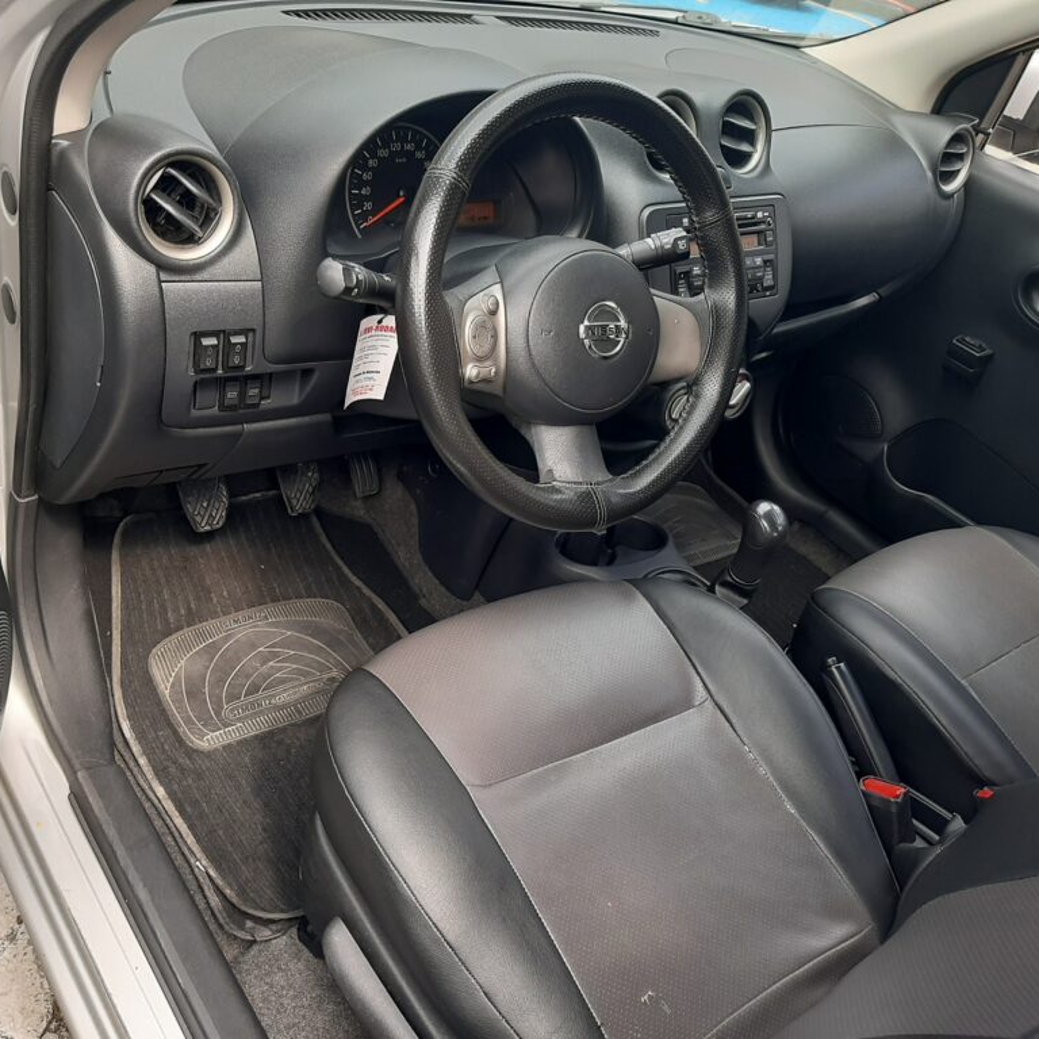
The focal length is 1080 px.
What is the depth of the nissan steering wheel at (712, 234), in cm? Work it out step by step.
Edge pixels: (572, 75), (572, 531)
Real size ≈ 39.4 cm
Size in pixels = 531 - 75 = 456 px
Depth = focal length × real size / size in pixels = 1080 × 39.4 / 456 = 93.3 cm
